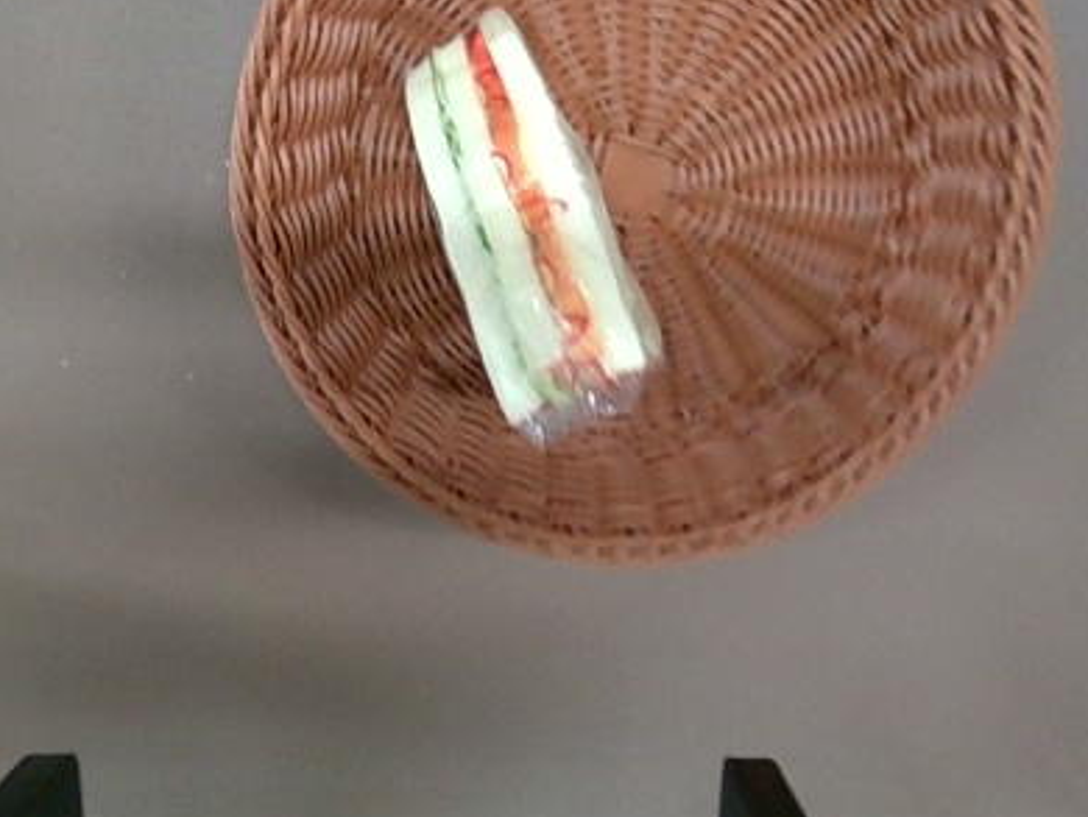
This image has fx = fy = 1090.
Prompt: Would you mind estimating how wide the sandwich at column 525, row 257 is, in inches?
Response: 2.1 in

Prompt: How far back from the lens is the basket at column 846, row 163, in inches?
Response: 16.5 in

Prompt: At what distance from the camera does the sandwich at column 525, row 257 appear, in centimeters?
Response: 34.4 cm

